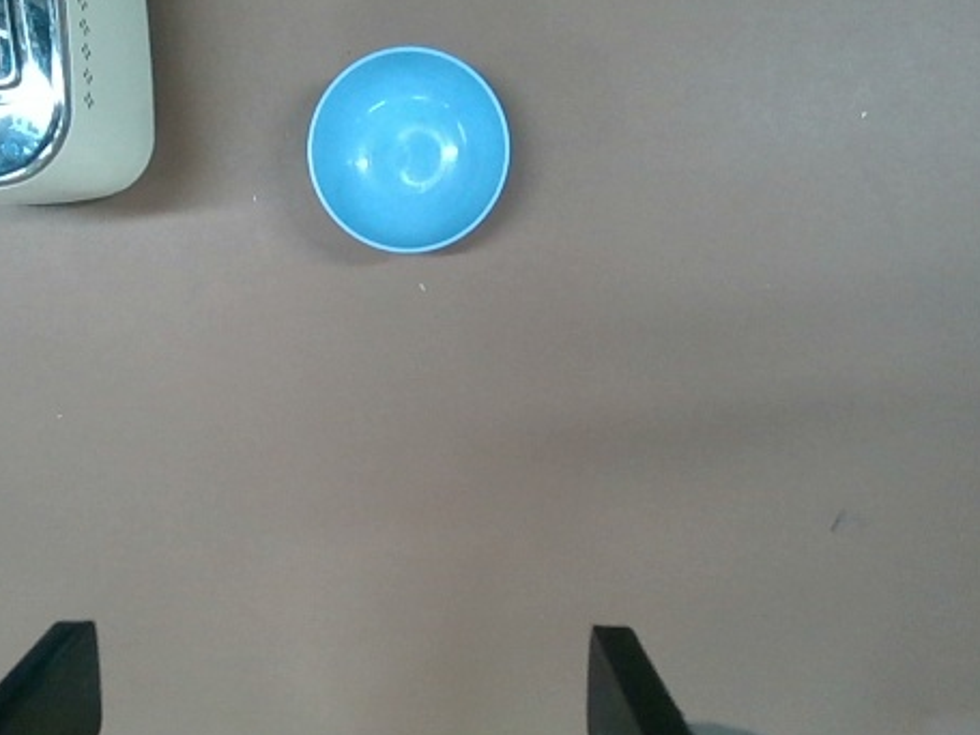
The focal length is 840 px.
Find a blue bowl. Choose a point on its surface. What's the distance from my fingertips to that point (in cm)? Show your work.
Where the fingertips would meet: pixel (343, 676), depth ≈ 16.4 cm
Blue bowl: pixel (411, 127), depth ≈ 59.2 cm
Ahead = object depth - fingertip depth = 59.2 - 16.4 = 42.8 cm
Right of the fingertips ≈ 2.2 cm
Down from the fingertips ≈ -22.8 cm
Distance = sqrt(ahead^2 + right^2 + down^2) = sqrt(42.8^2 + 2.2^2 + (-22.8)^2) = 48.5 cm
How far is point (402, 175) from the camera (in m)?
0.60
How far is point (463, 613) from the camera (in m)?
0.67
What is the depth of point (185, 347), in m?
0.64
